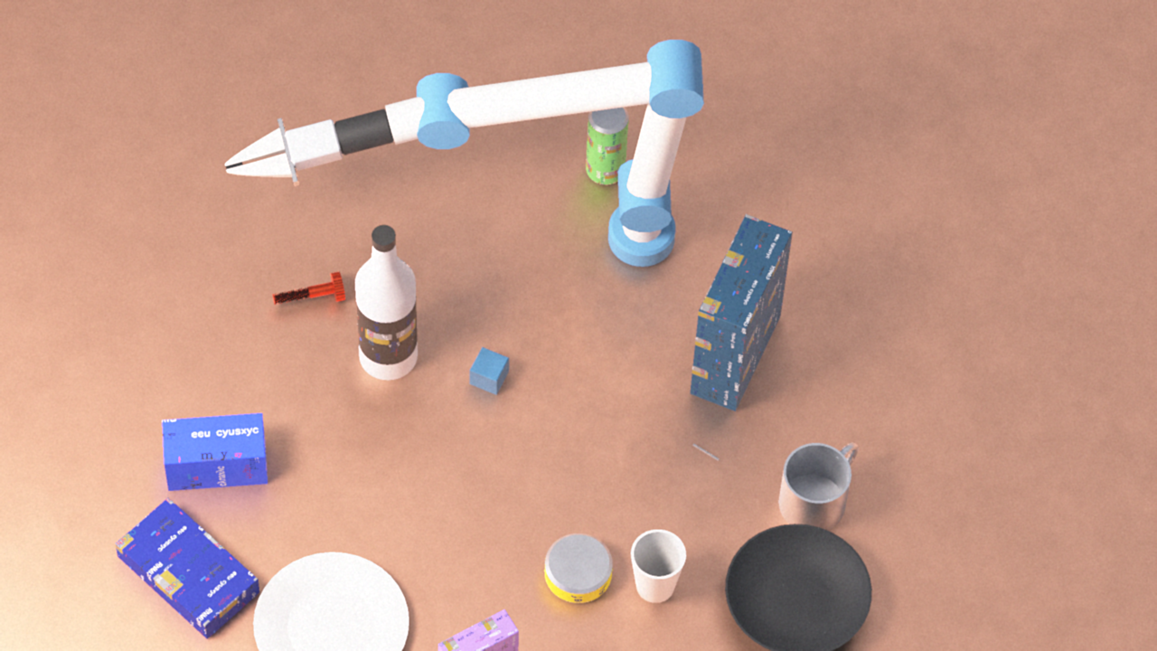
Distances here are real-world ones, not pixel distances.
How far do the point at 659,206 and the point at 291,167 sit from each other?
0.48 meters

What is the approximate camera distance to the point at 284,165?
477.4 cm

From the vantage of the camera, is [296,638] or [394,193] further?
[394,193]

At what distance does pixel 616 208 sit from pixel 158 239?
612mm

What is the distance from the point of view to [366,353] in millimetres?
4809

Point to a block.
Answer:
[489,371]

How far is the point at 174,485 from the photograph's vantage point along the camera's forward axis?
4749mm

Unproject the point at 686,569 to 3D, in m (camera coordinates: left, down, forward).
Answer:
(-0.137, 0.309, 4.722)

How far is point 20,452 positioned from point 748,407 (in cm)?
94.3

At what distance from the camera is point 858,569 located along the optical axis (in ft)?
15.41

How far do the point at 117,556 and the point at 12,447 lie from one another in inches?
8.41

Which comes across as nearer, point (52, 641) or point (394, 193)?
point (52, 641)

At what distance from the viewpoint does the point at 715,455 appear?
480.5cm

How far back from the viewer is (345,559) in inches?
185.06

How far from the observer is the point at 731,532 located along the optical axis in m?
4.75

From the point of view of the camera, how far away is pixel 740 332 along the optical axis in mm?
4662

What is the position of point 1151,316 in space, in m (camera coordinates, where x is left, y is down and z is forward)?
(-0.758, -0.013, 4.925)

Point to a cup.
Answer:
(657,564)
